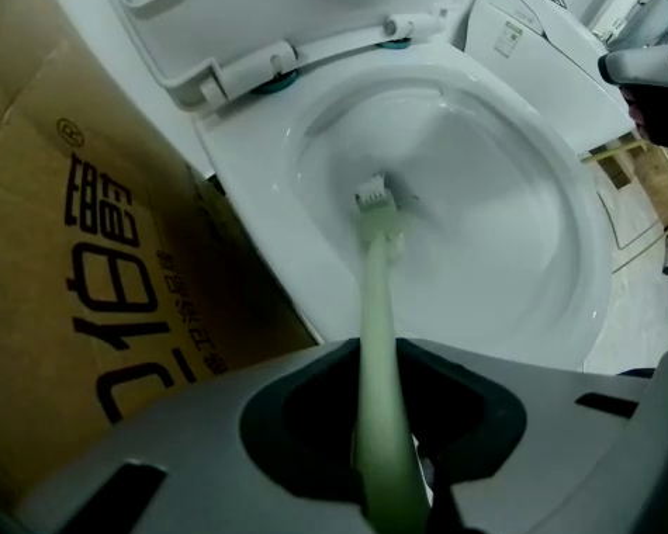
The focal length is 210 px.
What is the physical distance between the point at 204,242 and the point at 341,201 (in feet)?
0.691

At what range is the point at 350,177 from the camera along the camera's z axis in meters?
0.300

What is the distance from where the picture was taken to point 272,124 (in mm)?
163

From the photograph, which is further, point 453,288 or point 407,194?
point 407,194

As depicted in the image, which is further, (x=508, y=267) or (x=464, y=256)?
(x=464, y=256)

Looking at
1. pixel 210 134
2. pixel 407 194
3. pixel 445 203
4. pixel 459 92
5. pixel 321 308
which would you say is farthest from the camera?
pixel 407 194

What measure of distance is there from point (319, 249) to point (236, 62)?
6.70 inches

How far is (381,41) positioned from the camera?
160 millimetres

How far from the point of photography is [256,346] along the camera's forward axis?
259 millimetres

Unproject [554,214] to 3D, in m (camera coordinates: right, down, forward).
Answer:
(0.271, -0.058, 0.173)

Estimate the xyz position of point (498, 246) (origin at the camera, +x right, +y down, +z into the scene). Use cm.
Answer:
(21.7, -2.2, 23.0)

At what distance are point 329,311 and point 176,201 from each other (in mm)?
292

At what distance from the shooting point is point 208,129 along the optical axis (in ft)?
0.548

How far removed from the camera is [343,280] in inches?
5.45

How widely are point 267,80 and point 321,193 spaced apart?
141mm

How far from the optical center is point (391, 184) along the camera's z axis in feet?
1.161

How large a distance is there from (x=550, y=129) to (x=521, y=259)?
172 mm

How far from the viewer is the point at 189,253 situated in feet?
0.788

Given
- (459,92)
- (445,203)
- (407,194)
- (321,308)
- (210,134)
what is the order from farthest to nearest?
1. (407,194)
2. (445,203)
3. (459,92)
4. (210,134)
5. (321,308)

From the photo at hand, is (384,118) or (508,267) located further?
(384,118)

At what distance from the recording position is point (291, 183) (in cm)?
15.7

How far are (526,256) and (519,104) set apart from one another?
198 mm

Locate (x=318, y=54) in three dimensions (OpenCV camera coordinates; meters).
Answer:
(-0.026, -0.212, 0.155)
